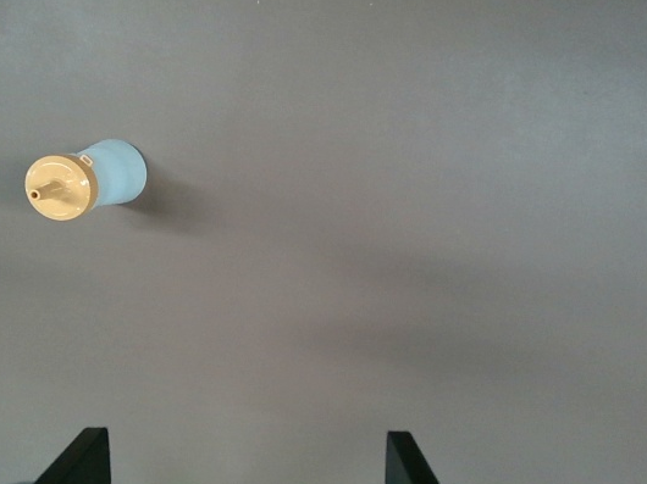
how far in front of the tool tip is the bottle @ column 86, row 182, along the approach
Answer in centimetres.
23.3cm.
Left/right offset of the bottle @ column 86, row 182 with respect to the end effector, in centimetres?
14.6cm to the left.
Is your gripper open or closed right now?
Your gripper is open.
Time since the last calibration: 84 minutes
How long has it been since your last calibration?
84 minutes
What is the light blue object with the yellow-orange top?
A bottle with a spout lid
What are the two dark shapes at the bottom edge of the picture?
The gripper's fingers
